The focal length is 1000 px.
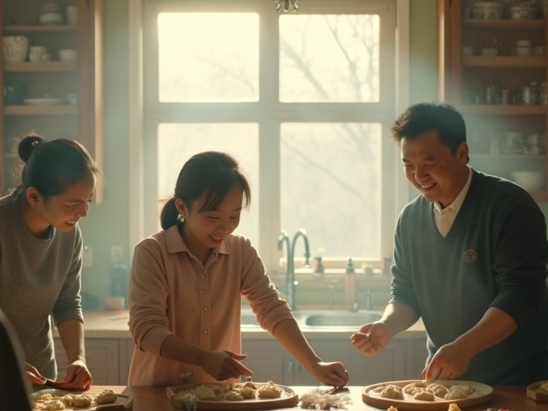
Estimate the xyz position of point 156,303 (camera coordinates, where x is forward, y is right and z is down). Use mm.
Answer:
(2880, -339, 282)

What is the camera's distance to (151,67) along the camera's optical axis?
16.7 feet

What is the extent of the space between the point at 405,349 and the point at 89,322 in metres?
1.42

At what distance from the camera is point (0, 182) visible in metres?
4.73

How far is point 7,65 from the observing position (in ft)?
15.6

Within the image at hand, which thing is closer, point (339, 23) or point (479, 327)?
point (479, 327)

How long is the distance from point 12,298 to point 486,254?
4.71 feet

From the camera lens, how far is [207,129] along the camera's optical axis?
5.14 meters

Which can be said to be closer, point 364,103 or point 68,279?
point 68,279

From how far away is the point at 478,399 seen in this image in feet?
8.56

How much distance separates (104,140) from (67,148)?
6.90 feet

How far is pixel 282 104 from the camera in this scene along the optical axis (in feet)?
16.7

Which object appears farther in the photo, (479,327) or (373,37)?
(373,37)

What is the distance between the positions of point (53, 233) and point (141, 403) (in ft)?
2.23

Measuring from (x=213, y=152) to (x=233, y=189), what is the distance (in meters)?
0.12

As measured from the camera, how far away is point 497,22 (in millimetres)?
4722

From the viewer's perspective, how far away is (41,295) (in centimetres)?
306

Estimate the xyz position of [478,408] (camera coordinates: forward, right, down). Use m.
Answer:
(2.60, 0.53, 0.53)

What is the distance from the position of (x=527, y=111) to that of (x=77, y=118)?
6.96 feet

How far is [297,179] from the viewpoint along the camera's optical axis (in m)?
5.16

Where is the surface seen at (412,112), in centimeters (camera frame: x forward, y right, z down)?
(303, 42, -28)
